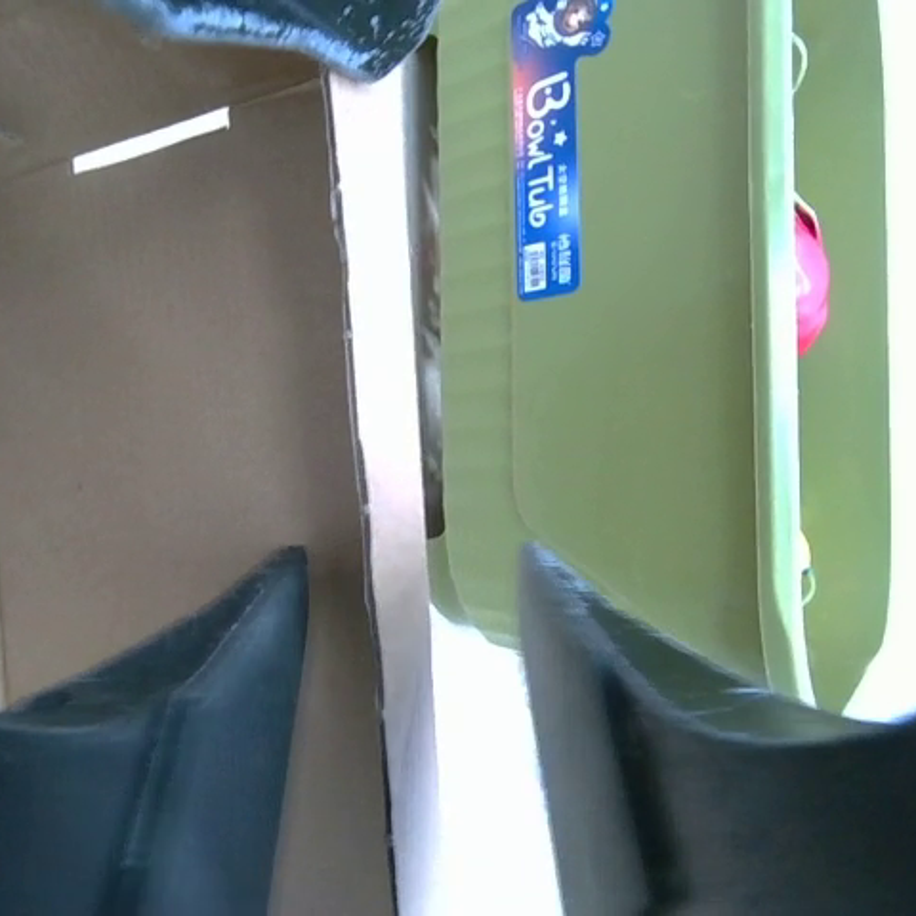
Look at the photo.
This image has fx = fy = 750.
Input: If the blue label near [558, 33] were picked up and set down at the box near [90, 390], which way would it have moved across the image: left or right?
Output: Left
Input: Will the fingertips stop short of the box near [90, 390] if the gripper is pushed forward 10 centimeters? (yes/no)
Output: No
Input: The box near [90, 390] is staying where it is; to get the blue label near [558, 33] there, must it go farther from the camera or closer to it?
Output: Closer
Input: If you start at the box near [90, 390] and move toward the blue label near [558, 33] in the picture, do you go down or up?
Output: Up
